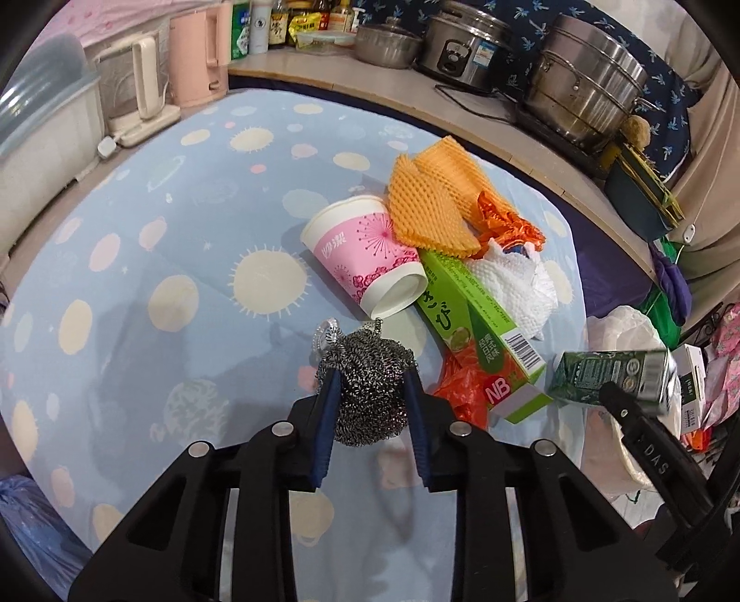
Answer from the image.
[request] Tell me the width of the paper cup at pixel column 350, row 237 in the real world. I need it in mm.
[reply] 55mm
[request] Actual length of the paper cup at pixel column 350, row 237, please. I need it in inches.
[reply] 3.9in
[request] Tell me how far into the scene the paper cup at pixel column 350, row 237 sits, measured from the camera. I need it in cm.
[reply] 20.0cm
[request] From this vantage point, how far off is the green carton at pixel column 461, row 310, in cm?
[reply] 19.1cm
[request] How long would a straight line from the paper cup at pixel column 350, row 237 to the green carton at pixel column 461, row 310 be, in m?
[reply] 0.094m
